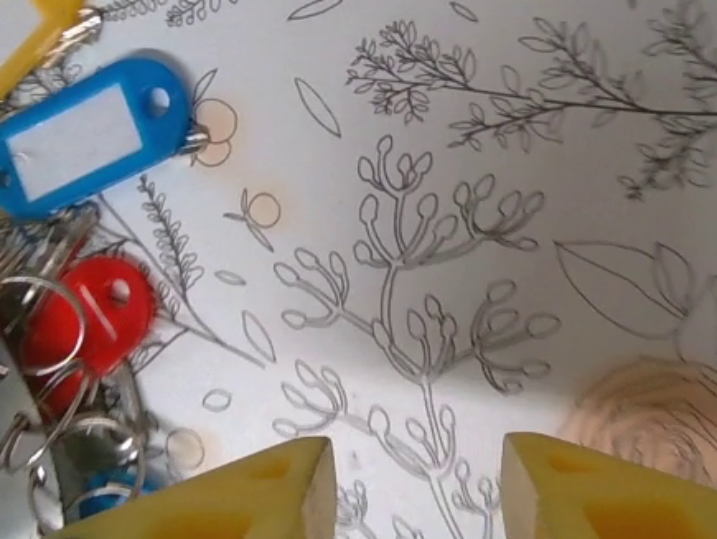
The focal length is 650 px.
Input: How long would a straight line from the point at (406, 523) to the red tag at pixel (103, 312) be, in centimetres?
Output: Roughly 7.5 cm.
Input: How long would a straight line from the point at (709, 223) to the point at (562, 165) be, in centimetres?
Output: Roughly 2.7 cm.
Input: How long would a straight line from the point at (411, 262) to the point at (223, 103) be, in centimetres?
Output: Roughly 4.9 cm.
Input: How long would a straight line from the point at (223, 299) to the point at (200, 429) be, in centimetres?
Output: Roughly 2.9 cm.
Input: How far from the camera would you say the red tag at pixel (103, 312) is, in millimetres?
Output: The depth is 137 mm.
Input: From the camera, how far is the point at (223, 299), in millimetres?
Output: Depth: 135 mm.
